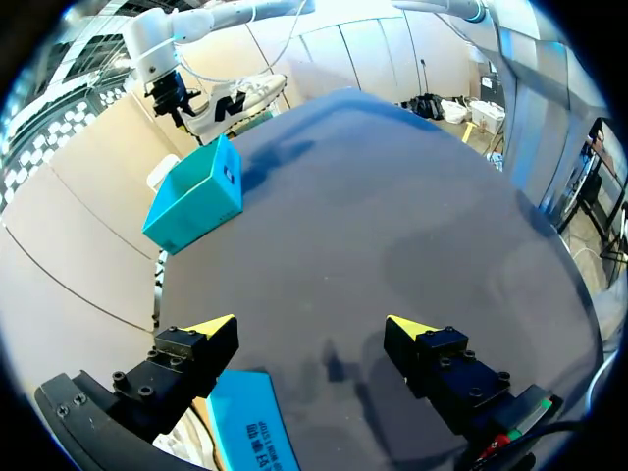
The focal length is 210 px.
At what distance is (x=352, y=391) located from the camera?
234 millimetres

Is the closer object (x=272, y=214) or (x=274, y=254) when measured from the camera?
(x=274, y=254)

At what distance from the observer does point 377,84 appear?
178.5 centimetres

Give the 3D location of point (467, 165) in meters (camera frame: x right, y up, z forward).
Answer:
(0.375, 0.181, 0.373)

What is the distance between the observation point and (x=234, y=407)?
0.174 metres

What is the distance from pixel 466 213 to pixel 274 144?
67.6 cm

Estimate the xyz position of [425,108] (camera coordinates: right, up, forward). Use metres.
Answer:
(1.281, 1.496, 1.742)

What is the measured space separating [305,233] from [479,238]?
1.123ft

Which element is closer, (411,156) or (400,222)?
(400,222)

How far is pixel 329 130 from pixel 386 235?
0.474 meters

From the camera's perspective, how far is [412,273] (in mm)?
303

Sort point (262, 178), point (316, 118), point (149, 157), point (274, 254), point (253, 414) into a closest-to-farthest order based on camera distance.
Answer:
point (253, 414) < point (274, 254) < point (262, 178) < point (316, 118) < point (149, 157)

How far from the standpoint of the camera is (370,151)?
1.661 ft

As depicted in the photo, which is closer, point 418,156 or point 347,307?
point 347,307

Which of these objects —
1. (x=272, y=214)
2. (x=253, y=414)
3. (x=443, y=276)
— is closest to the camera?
(x=253, y=414)

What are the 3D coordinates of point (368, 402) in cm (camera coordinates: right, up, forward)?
(7.8, -22.7, 21.6)

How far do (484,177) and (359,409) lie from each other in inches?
20.56

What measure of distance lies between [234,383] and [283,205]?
39.5cm

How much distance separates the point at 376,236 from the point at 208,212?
423 millimetres

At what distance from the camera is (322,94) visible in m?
1.889

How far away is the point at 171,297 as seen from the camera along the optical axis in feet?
1.522

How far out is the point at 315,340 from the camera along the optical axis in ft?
0.974

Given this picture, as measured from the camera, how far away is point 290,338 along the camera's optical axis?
1.021 ft
